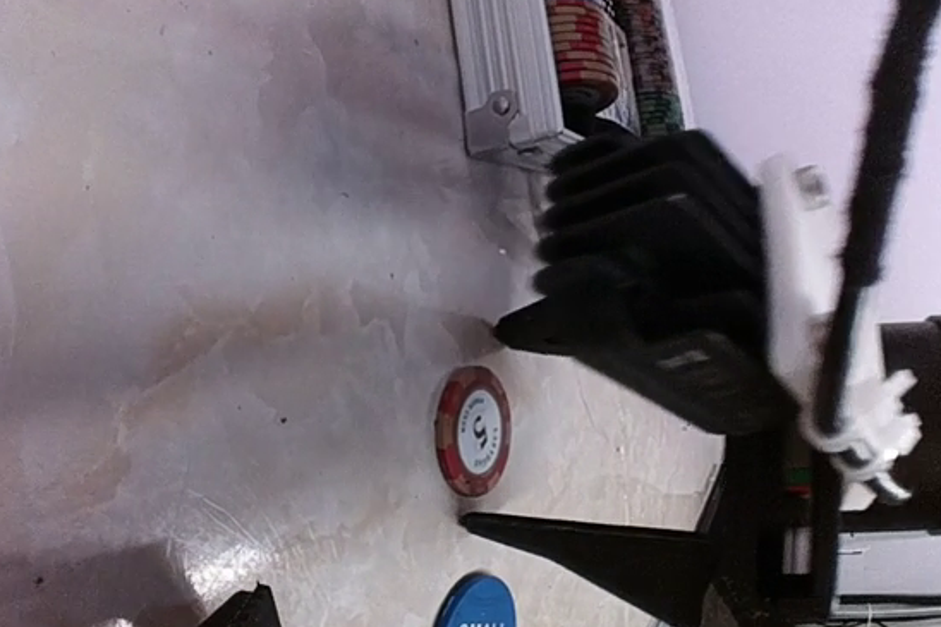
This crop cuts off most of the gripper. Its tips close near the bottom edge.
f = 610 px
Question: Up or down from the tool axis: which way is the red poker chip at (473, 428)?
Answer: Down

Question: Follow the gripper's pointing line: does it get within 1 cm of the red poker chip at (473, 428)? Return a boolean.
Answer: False

